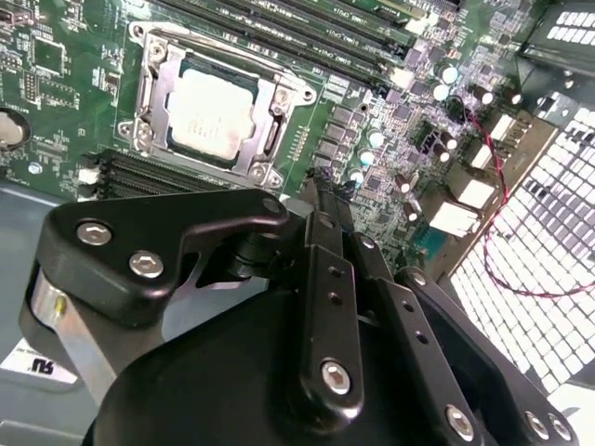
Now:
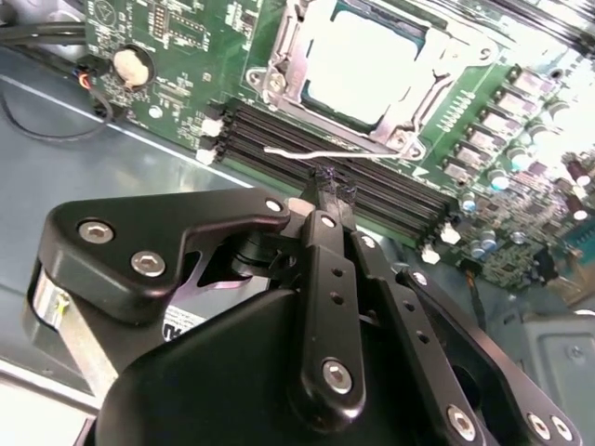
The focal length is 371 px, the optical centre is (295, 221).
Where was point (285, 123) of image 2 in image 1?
[159, 167]
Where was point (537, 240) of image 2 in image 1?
[393, 245]
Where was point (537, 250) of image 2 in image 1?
[396, 254]
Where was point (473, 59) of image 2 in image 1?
[299, 100]
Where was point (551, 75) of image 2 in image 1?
[361, 109]
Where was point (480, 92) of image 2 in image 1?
[312, 126]
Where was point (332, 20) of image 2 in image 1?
[180, 77]
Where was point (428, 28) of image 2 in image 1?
[258, 79]
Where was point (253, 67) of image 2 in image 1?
[122, 120]
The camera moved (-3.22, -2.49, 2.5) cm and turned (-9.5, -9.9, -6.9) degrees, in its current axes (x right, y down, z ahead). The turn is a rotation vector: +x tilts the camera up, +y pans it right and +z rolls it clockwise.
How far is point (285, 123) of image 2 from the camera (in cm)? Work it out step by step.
Same point in image 1: (159, 167)
Lens distortion: small
With the camera's turn undone = (159, 167) rotated by (9.5, 9.9, 6.9) degrees = (235, 94)
Disparity in x = 235 - 285 = -50 px
Pixels from centre = 235 - 295 = -60 px
Depth = (focal length * move right - pixels from centre * move ahead) / disparity = (371 * (-3.22) - (-60) * 2.5) / (-50) = (-1194.62 - (-150)) / (-50) = -1044.62 / (-50) = 20.9 cm
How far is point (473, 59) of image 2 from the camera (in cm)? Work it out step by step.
Same point in image 1: (299, 100)
Lens distortion: small
With the camera's turn undone = (299, 100) rotated by (9.5, 9.9, 6.9) degrees = (387, 29)
Disparity in x = 387 - 473 = -86 px
Pixels from centre = 387 - 295 = 92 px
Depth = (focal length * move right - pixels from centre * move ahead) / disparity = (371 * (-3.22) - 92 * 2.5) / (-86) = (-1194.62 - 230) / (-86) = -1424.62 / (-86) = 16.6 cm
